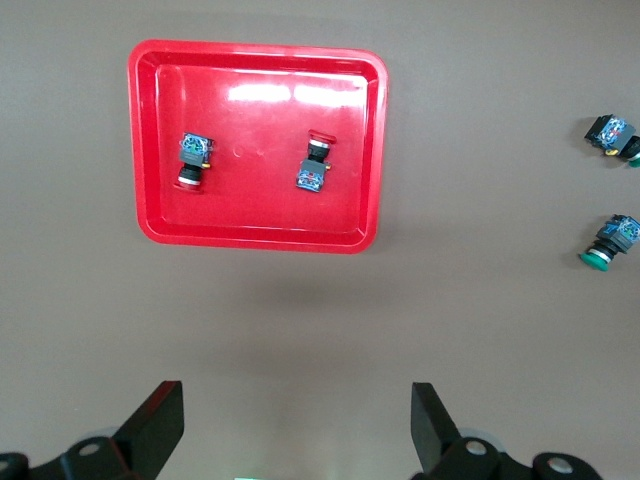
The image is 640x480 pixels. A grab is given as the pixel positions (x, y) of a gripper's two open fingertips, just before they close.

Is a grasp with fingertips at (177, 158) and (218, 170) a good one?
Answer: Yes

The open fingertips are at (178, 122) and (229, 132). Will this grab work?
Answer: No

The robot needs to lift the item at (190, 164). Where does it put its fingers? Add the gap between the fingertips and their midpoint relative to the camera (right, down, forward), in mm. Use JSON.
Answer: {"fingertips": [[173, 155], [223, 166]], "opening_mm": 70, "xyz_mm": [-172, -115, 534]}

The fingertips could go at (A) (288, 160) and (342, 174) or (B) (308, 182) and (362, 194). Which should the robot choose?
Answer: A

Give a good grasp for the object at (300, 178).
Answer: [[297, 155], [338, 166]]

